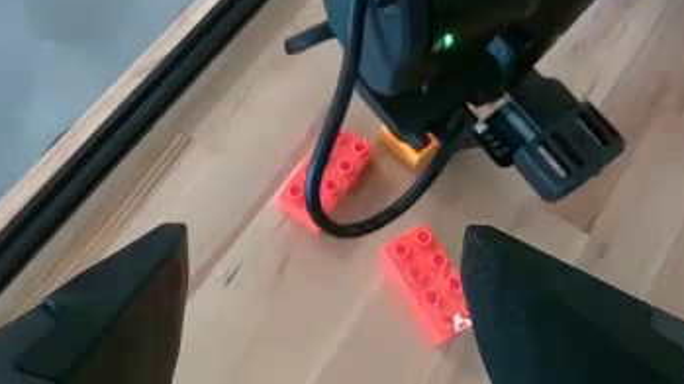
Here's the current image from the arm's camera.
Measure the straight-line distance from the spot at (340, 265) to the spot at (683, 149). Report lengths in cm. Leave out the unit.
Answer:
24.7
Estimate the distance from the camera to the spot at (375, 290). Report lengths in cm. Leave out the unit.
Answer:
39.6
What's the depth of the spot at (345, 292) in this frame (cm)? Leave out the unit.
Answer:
39.5
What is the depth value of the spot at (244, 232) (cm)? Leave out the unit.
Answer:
40.3
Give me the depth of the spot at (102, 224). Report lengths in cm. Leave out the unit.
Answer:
39.7
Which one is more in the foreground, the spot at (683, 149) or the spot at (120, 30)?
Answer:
spot at (683, 149)
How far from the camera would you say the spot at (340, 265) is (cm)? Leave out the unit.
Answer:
40.1
